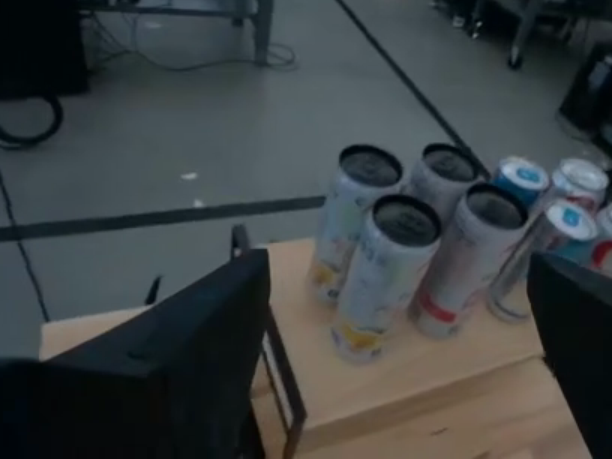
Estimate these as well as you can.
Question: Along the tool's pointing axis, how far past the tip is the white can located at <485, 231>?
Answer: 25.0 cm forward.

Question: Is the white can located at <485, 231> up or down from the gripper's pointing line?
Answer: Shift down.

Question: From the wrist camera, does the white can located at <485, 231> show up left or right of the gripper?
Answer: I'm going with right.

